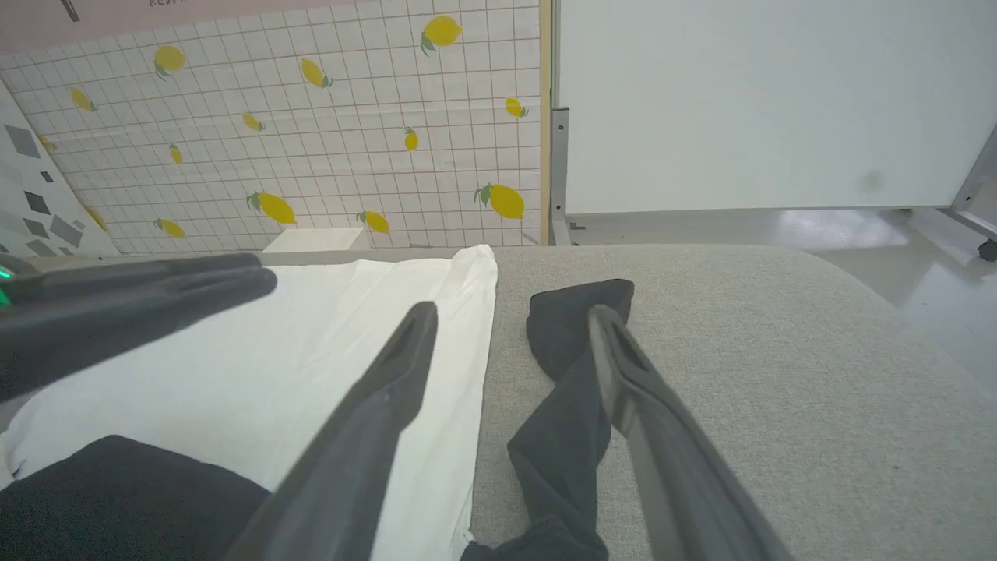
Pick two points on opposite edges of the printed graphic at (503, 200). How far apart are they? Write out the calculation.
Real span ~ 10.9 cm
Edges: (481, 188), (523, 212)
Span in the image = sqrt((523 - 481)**2 + (212 - 188)**2) = 48 px
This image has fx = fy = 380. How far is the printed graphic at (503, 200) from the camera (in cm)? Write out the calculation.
Distance from the camera = focal length * real span / span in the image = 380 * 10.9 / 48 = 86.3 cm
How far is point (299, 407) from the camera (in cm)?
25.6
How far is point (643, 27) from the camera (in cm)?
79.3
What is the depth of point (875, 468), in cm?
21.3
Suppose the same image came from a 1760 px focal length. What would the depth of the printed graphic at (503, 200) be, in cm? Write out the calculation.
Distance from the camera = focal length * real span / span in the image = 1760 * 10.9 / 48 = 399.7 cm
